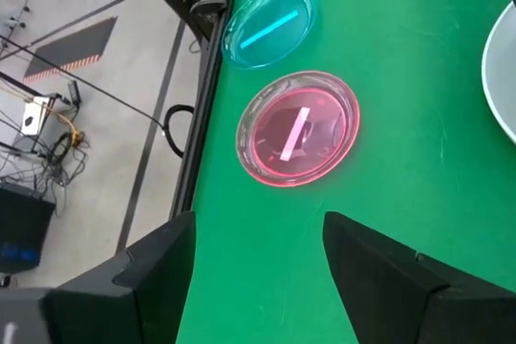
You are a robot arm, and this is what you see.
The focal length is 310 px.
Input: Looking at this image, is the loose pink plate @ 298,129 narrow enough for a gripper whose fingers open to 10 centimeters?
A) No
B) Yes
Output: A
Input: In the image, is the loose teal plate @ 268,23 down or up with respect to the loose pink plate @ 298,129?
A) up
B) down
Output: A
